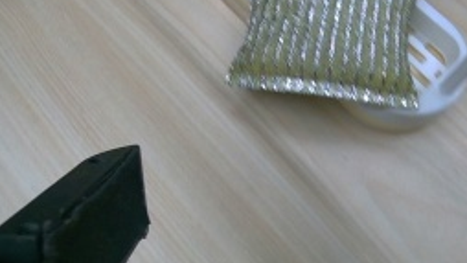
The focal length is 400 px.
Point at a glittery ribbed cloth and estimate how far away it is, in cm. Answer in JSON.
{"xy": [322, 48], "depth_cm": 19.2}
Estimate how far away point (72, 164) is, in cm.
20.4
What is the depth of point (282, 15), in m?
0.201
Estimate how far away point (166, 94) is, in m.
0.219
